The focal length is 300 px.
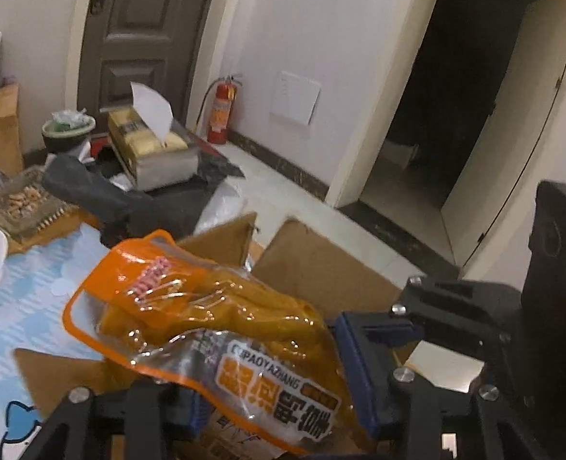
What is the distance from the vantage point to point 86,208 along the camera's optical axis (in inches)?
12.96

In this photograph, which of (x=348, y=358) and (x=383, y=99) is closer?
(x=348, y=358)

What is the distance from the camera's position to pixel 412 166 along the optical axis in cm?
262.9

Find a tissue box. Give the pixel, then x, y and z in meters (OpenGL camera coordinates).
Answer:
(153, 147), at (-0.170, 0.110, -0.355)

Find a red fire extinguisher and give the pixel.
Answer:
[221,108]

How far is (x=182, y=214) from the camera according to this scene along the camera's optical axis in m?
0.371

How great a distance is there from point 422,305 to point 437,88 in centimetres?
264.3

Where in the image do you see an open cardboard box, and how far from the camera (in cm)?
(332, 273), 23.1 cm

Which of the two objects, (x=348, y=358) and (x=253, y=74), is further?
(x=253, y=74)

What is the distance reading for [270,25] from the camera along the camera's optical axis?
5.150ft

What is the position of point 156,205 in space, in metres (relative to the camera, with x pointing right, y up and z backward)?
(-0.158, 0.032, -0.346)

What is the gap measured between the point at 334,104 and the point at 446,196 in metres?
1.588

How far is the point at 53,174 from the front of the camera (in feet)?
1.074

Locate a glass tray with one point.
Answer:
(26, 205)

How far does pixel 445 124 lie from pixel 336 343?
268.3 centimetres

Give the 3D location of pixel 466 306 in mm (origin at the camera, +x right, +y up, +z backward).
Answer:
(99, -40, -133)

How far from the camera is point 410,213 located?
1.908 metres

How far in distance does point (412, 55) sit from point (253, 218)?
1.655 meters

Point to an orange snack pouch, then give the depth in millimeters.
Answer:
(207, 327), 96 millimeters

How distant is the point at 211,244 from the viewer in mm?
190

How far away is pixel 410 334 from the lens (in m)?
0.118

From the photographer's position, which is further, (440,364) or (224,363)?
(440,364)
